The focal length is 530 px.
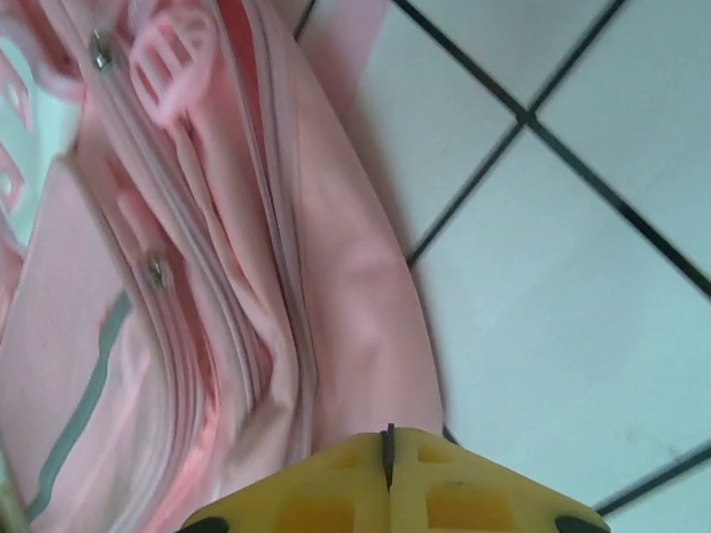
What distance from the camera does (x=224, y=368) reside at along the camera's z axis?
0.19 metres

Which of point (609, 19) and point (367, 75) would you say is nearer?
point (609, 19)

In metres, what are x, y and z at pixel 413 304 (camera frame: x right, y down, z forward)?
(0.020, 0.013, 0.182)

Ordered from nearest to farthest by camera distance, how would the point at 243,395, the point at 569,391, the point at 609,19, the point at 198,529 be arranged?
the point at 198,529 < the point at 609,19 < the point at 569,391 < the point at 243,395

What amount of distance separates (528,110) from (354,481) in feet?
0.40

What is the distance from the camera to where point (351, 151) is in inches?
7.36

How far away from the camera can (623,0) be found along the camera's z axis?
0.13 m

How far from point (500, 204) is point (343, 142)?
0.193 feet

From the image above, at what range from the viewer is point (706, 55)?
0.403 ft

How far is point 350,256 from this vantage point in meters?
0.18

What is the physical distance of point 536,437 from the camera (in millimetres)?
167

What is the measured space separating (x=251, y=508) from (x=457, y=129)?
0.449 ft

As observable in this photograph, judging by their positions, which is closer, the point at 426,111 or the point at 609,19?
the point at 609,19

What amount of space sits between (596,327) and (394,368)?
0.07 meters

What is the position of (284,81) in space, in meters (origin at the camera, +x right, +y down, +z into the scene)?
(-0.023, -0.061, 0.174)

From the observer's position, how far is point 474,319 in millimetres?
177

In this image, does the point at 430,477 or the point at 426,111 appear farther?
the point at 426,111

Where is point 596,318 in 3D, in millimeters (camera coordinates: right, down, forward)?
(70, 15, 149)

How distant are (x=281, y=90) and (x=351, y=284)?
68 mm

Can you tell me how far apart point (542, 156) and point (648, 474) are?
3.78 inches

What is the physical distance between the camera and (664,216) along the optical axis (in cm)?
13.4

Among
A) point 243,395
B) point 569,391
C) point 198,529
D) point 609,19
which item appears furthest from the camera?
point 243,395

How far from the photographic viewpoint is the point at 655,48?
0.13 m
